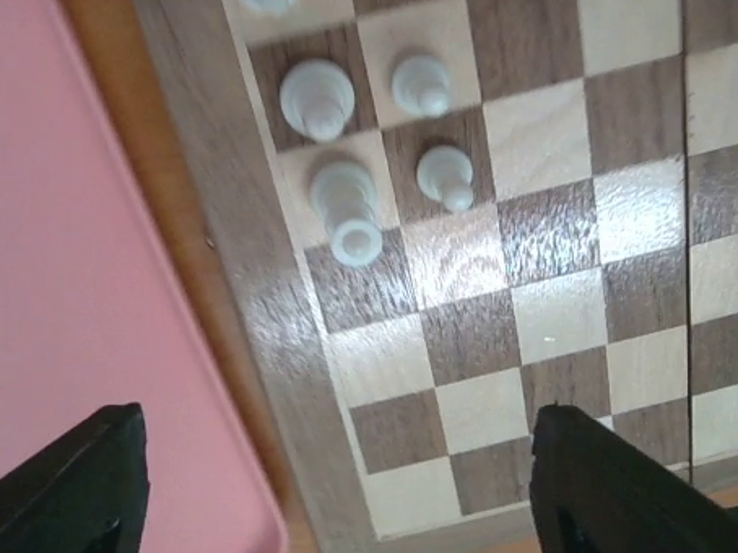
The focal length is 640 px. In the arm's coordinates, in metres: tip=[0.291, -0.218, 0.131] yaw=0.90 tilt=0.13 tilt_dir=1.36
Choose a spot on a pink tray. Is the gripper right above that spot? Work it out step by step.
Pink tray: pixel (5, 296)
Going straight down, the gripper lands at: (303, 209)
Offset right in the image ≈ -0.099 m
Offset up in the image ≈ -0.036 m
Image right, in the arm's axes = (cos(yaw), sin(yaw)) = (cos(0.90), sin(0.90)) = (0.622, 0.783)
Image up, in the arm's axes = (-sin(yaw), cos(yaw)) = (-0.783, 0.622)
Move = offset right × image right + offset up × image up = -0.099 × (0.622, 0.783) + (-0.036) × (-0.783, 0.622) = (-0.033, -0.100) m
Goal = tip + move = (0.291, -0.218) + (-0.033, -0.100) = (0.258, -0.318) m
Distance to move = √((-0.033)² + (-0.100)²) = 0.105 m
Lined up (within 0.02 m)? 0.105 ≥ 0.02, so no
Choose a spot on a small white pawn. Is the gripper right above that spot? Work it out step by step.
Small white pawn: pixel (446, 169)
Going straight down, the gripper lands at: (303, 209)
Offset right in the image ≈ 0.039 m
Offset up in the image ≈ 0.013 m
Image right, in the arm's axes = (cos(yaw), sin(yaw)) = (cos(0.90), sin(0.90)) = (0.622, 0.783)
Image up, in the arm's axes = (-sin(yaw), cos(yaw)) = (-0.783, 0.622)
Move = offset right × image right + offset up × image up = 0.039 × (0.622, 0.783) + 0.013 × (-0.783, 0.622) = (0.014, 0.039) m
Goal = tip + move = (0.291, -0.218) + (0.014, 0.039) = (0.305, -0.179) m
Distance to move = √(0.014² + 0.039²) = 0.041 m
Lined up (within 0.02 m)? 0.041 ≥ 0.02, so no
